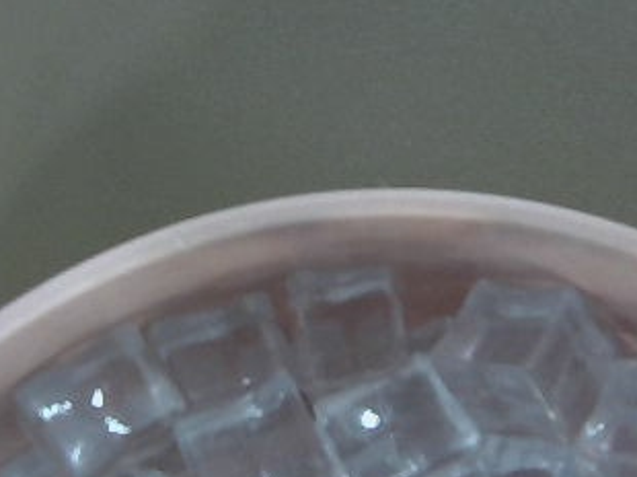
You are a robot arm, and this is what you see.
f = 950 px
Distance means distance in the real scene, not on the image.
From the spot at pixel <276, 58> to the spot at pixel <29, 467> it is 0.11 m.
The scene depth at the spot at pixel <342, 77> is 0.23 m.
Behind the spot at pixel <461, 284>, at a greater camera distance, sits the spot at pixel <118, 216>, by 0.05 m.
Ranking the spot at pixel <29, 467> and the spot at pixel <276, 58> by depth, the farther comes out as the spot at pixel <276, 58>.
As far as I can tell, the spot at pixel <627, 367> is 0.17 m from the camera.
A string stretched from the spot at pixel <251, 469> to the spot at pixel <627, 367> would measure 0.07 m.
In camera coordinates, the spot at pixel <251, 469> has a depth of 0.17 m.
